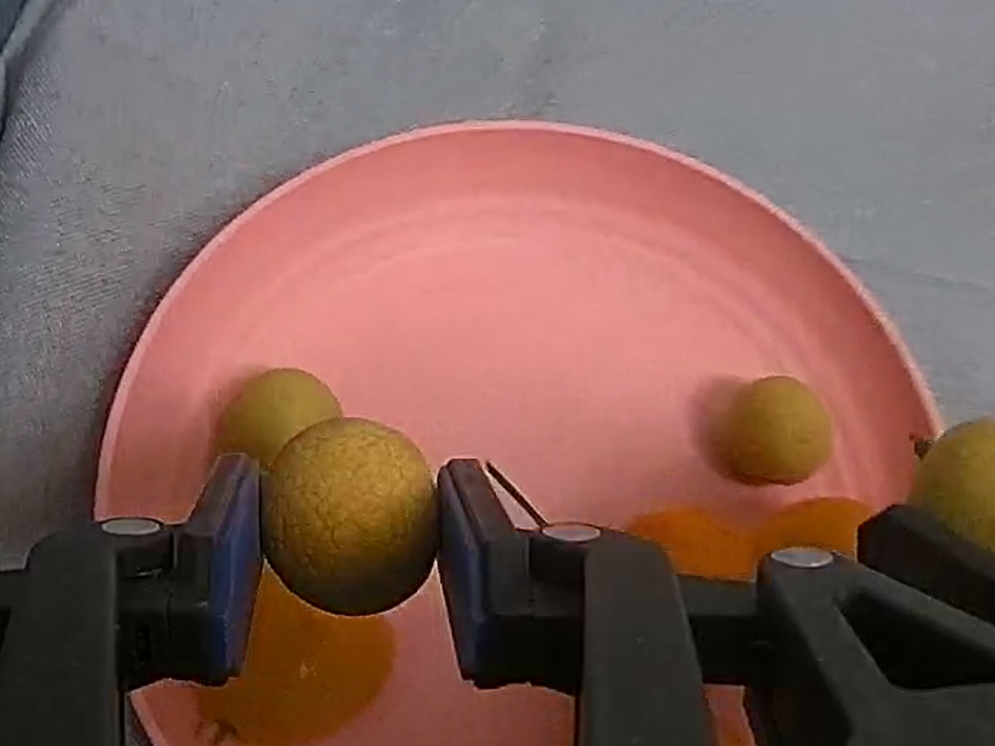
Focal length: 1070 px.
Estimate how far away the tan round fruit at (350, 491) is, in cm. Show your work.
Physical size ~ 2.6 cm
Opposite edges: (350, 419), (350, 615)
Size in pixels = 615 - 419 = 196 px
Depth = focal length * physical size / size in pixels = 1070 * 2.6 / 196 = 14.2 cm
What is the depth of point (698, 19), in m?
0.33
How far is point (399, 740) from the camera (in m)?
0.21
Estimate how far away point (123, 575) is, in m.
0.10
